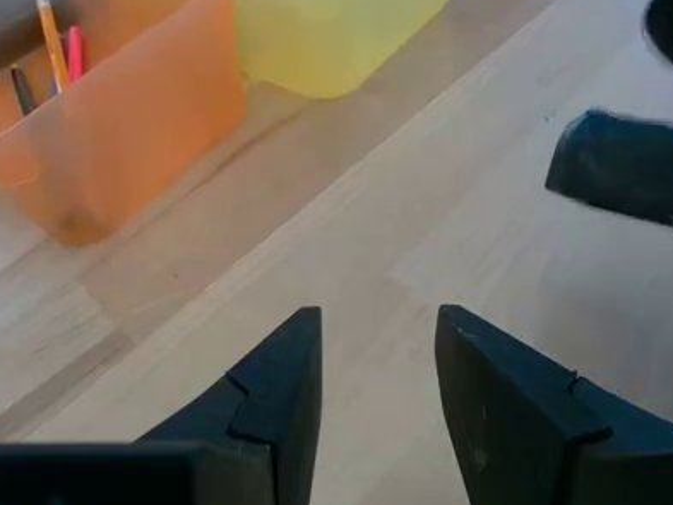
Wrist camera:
<question>Please tell me the depth of the point at (667, 93) as seen from the camera. [centimetres]</question>
<answer>23.7 cm</answer>
<question>How far apart, point to point, are the point at (667, 93) and the point at (238, 158), in centimetres?</question>
<answer>18.5 cm</answer>
<question>Estimate the distance from the camera to the point at (291, 445). [centimetres]</question>
<answer>6.9 cm</answer>
